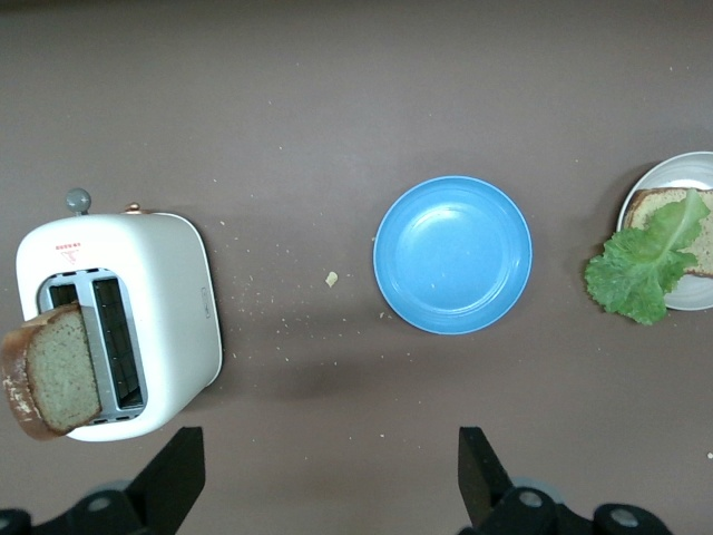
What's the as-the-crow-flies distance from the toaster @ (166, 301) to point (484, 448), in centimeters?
approximately 37 centimeters
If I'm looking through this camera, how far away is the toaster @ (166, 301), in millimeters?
approximately 424 millimeters
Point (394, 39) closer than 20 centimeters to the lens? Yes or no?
no
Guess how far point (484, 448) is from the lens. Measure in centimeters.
approximately 13 centimeters
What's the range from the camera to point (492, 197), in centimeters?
approximately 53 centimeters
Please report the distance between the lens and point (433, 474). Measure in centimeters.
approximately 59 centimeters
